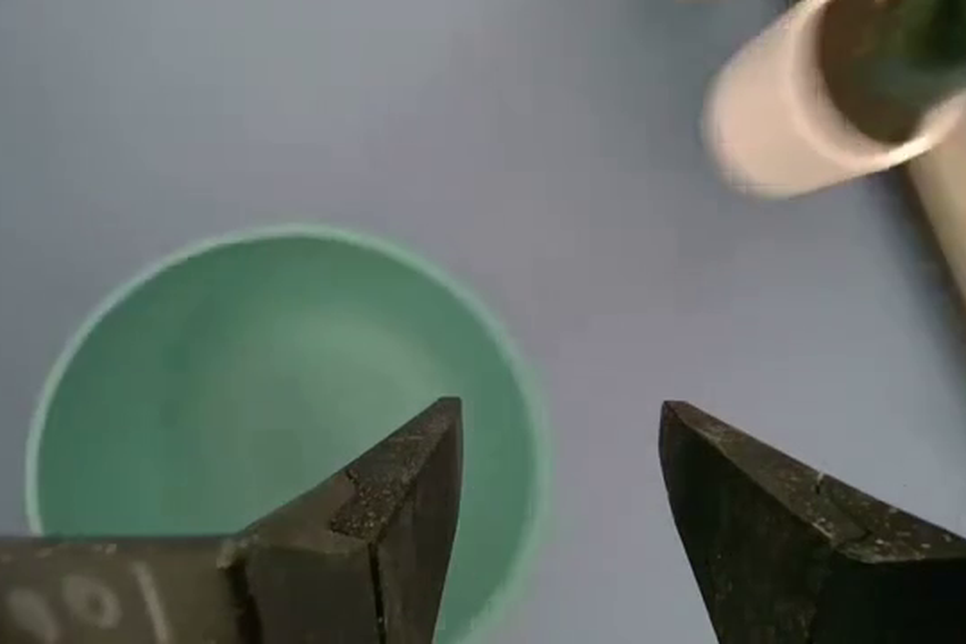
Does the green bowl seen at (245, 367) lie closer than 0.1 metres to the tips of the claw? no
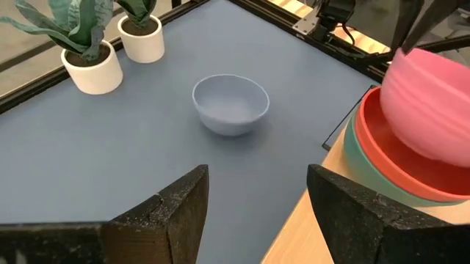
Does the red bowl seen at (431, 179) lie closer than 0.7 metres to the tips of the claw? yes
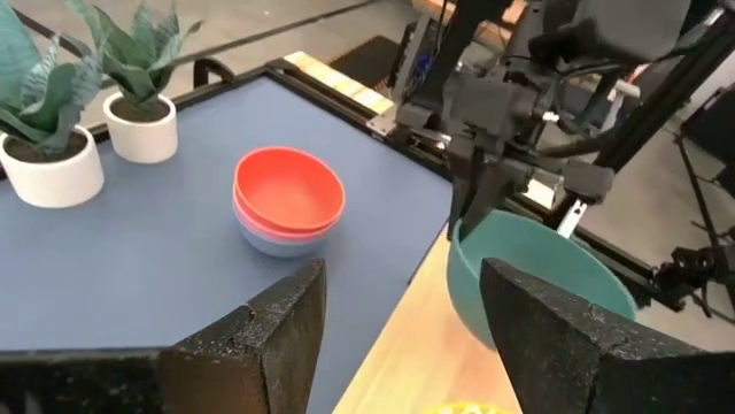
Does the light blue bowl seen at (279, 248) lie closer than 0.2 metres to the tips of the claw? no
